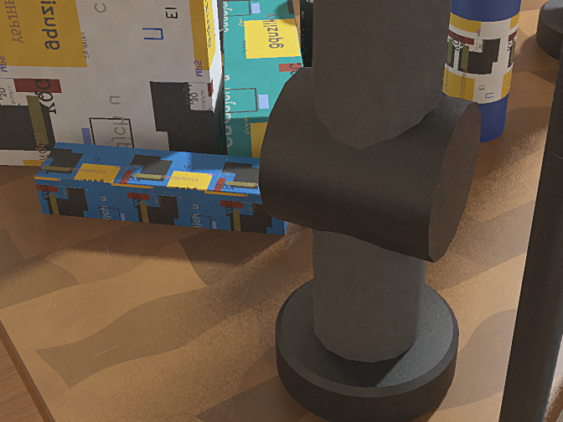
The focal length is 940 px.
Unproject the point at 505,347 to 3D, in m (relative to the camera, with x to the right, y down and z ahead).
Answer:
(0.148, 0.090, 0.614)

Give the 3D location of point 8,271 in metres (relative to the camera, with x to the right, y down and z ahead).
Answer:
(-0.199, 0.044, 0.691)

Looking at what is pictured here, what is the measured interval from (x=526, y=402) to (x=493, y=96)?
1.355 feet

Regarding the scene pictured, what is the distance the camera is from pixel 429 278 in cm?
67.1

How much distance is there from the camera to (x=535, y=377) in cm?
40.8

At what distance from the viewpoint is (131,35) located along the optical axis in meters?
0.715

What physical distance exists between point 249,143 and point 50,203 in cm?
16.1

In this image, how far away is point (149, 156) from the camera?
2.423ft

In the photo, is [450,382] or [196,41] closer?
[450,382]

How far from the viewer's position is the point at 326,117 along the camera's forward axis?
47.6 cm

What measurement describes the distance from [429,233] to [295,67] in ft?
1.147

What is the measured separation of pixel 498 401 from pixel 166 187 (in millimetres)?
290

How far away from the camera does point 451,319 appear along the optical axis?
0.587 metres

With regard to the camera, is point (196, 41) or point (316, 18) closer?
point (316, 18)

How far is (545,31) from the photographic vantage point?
36.23 inches

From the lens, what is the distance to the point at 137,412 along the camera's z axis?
0.581 meters

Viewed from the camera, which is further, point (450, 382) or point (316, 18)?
point (450, 382)
